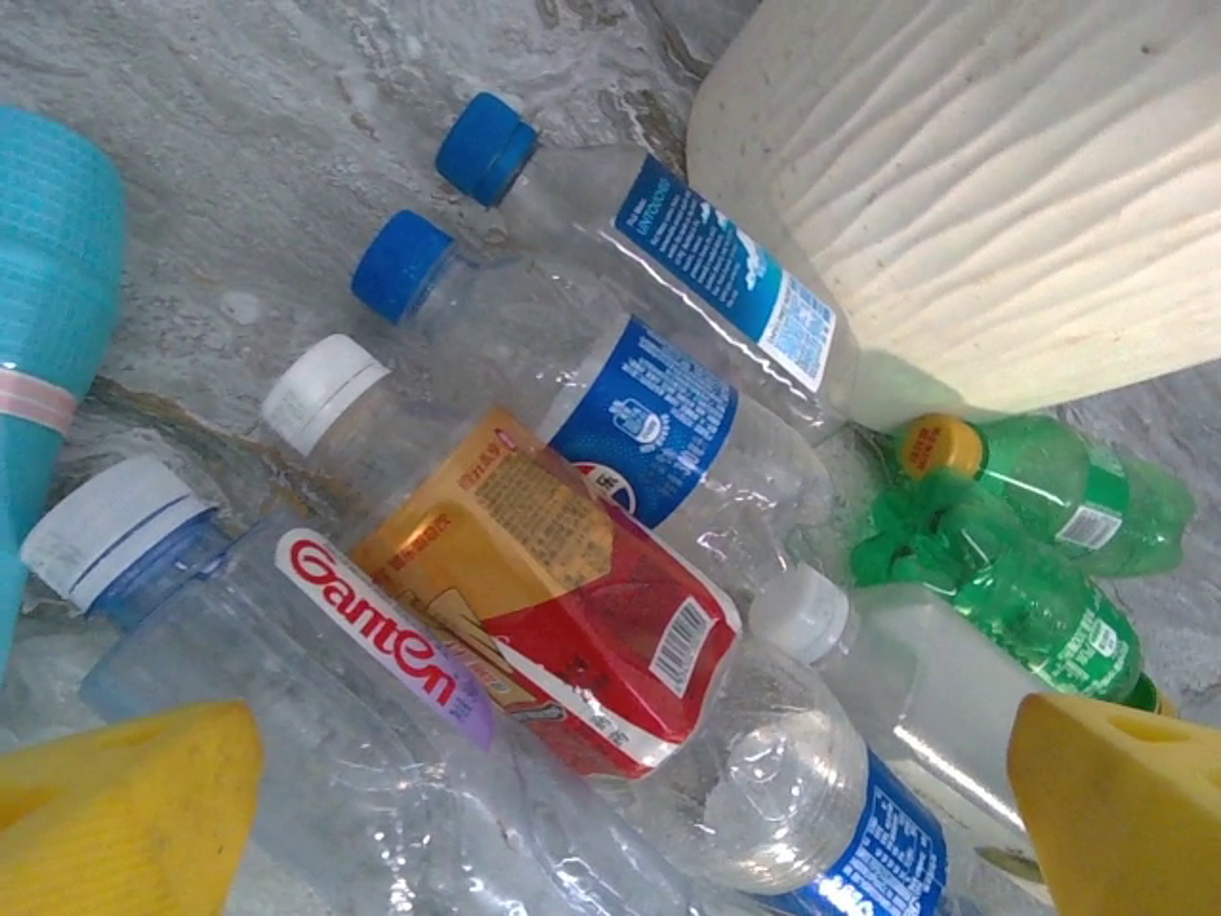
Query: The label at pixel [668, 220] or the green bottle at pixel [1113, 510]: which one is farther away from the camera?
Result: The green bottle
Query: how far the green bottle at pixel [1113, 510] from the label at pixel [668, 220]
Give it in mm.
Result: 236mm
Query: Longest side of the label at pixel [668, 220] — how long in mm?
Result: 88mm
